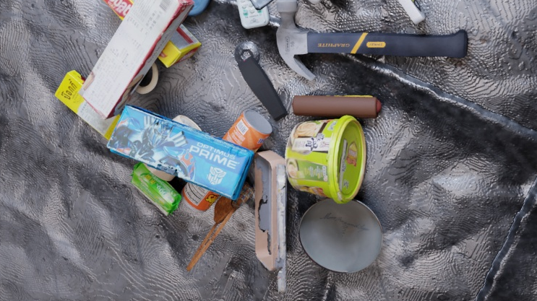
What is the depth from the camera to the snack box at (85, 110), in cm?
129.1
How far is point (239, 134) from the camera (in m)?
1.181
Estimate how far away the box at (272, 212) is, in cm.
116.7
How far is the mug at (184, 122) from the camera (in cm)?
123.2
